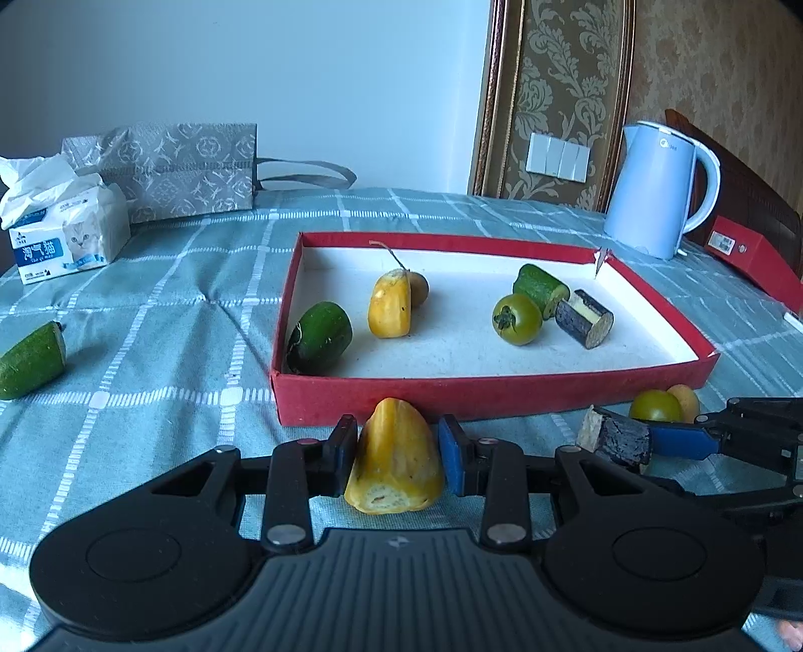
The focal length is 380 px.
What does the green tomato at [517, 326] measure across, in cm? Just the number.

3.6

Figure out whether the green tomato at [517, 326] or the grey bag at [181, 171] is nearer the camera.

green tomato

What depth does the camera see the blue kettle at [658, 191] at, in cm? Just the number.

49.0

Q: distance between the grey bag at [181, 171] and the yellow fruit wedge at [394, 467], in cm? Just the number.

46.0

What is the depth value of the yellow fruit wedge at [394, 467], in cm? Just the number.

12.3

